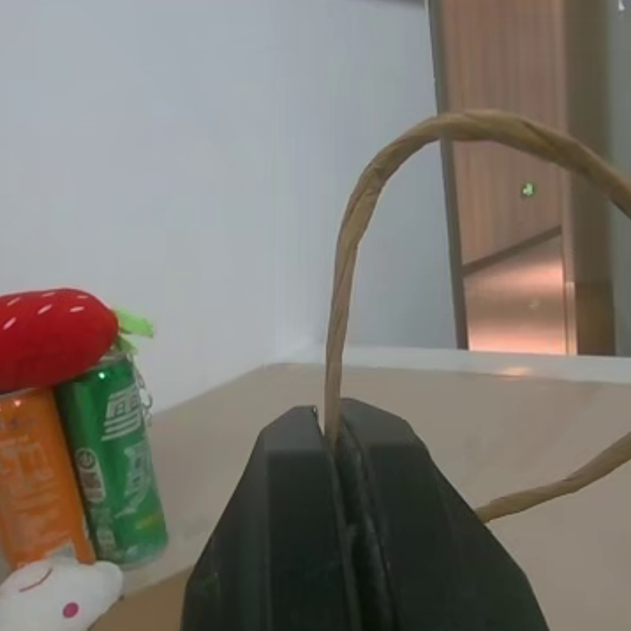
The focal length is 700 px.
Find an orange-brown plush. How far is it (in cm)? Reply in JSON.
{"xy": [27, 339], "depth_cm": 40.6}
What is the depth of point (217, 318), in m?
0.846
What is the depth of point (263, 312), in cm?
90.3
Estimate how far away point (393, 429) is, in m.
0.082
